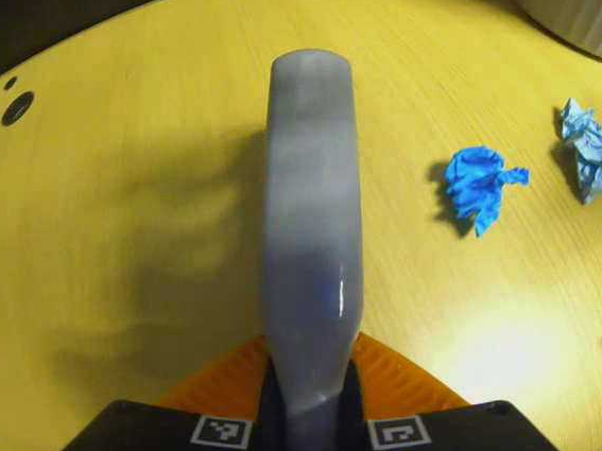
[INFO] camera-to-point x=491, y=245 distance: 17 cm
[INFO] lens-to-point x=485, y=225 distance: 16 cm
[INFO] estimated 3D distance, point x=97, y=151 to point x=51, y=202: 6 cm
[INFO] distance between point x=174, y=340 and point x=485, y=225: 18 cm
[INFO] point x=51, y=202 distance from lens: 22 cm
